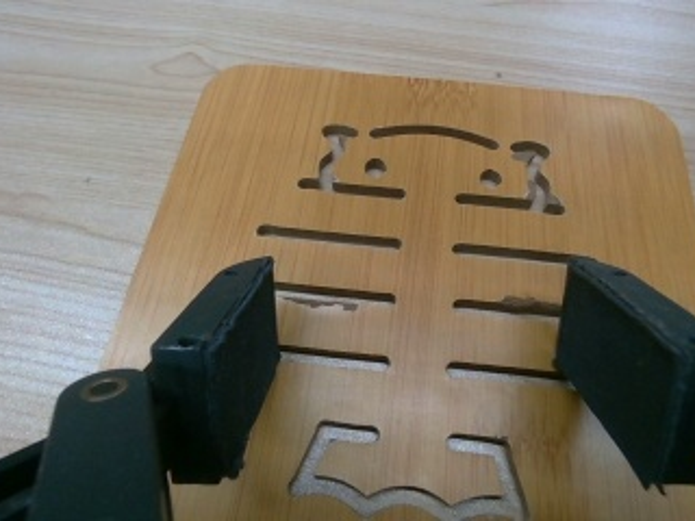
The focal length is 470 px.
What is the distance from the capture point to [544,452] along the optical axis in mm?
96

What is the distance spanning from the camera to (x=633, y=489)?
9.2cm

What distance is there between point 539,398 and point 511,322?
0.018 meters

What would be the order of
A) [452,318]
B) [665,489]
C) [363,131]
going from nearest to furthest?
[665,489] < [452,318] < [363,131]

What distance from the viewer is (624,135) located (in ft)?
0.431

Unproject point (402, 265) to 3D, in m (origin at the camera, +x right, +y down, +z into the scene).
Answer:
(0.014, 0.001, 0.117)

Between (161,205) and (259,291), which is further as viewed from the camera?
(161,205)

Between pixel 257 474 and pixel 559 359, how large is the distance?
0.069 metres

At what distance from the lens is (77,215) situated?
0.425ft

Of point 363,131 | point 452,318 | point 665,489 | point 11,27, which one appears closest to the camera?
point 665,489

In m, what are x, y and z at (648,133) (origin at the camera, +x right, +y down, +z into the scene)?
(0.088, -0.037, 0.131)

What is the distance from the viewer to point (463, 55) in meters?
0.151

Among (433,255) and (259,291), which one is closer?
(259,291)

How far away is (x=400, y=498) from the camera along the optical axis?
0.312ft

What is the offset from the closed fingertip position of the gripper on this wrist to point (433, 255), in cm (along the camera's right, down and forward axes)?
(0.5, -0.8, 0.6)

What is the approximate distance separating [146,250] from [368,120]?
0.070m

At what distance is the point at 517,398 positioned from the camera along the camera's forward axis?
102mm

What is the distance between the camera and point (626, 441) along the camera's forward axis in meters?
0.070

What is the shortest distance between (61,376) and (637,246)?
142mm

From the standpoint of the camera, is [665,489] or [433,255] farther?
[433,255]

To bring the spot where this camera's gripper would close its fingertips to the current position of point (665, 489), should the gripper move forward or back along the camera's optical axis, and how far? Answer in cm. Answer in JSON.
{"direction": "back", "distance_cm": 3.2}

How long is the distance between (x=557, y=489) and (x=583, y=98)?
0.111m

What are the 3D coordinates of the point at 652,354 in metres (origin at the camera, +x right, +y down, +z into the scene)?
(0.043, 0.013, 0.063)

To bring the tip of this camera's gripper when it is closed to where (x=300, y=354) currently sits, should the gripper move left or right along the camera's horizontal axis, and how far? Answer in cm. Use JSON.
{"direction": "left", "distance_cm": 2.7}

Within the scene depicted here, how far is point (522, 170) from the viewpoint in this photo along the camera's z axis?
0.128 m

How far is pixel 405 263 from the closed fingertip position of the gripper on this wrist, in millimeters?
8

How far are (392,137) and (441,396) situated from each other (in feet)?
0.239
